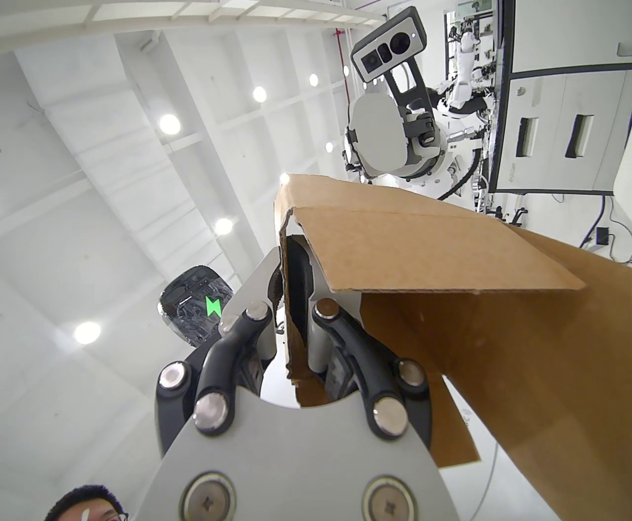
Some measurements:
Work out how far the spot at pixel (272,35) is from the camera's viewpoint. Give it in metres. Round it. Digits only. 4.5
Range to the spot at pixel (158,170) (metres)? Round it. Digits only. 3.8
i need the depth for the spot at pixel (148,114)
Give it in metres. Round it. Digits only. 3.8
From the spot at pixel (148,114), how far is the spot at pixel (154,116) (metres)? Round it. Digits only. 0.1
